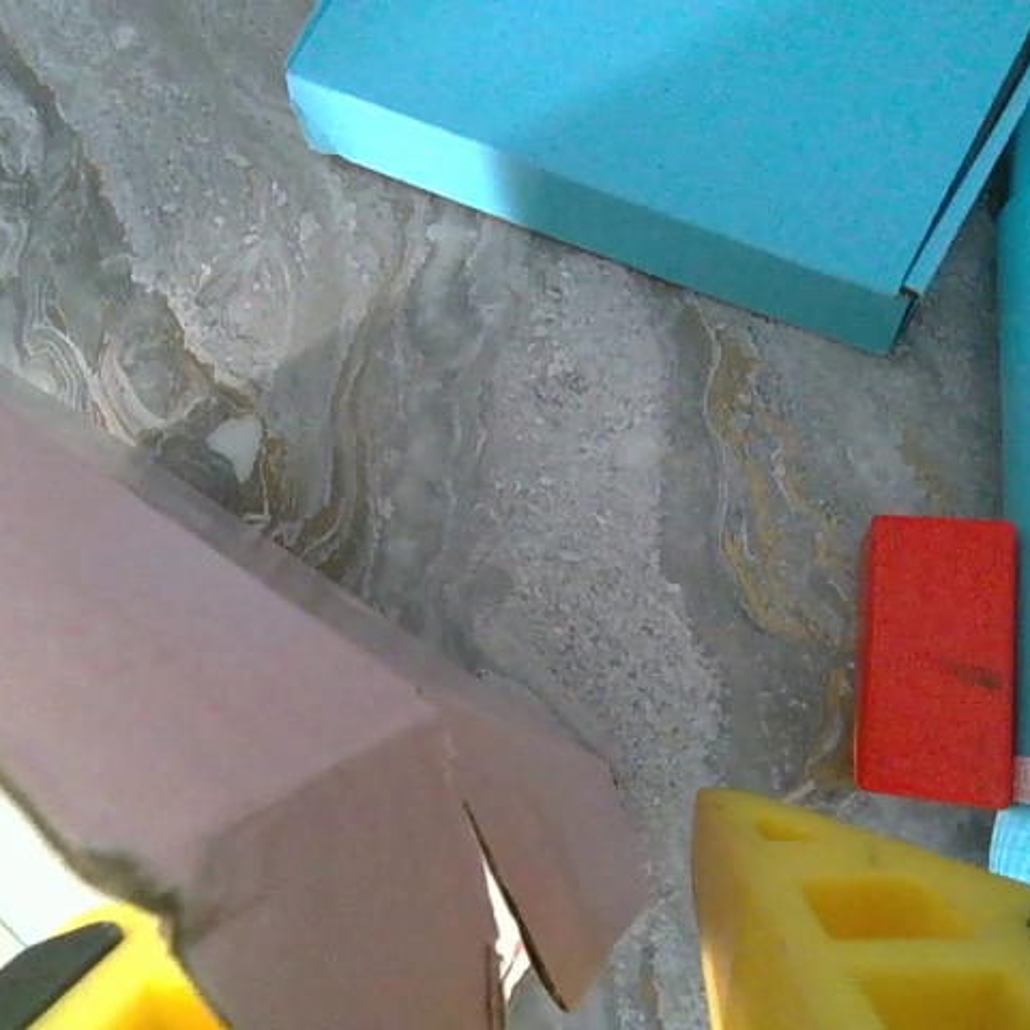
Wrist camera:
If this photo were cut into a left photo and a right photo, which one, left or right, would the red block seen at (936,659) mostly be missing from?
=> left
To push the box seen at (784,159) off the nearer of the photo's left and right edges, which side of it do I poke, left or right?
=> left
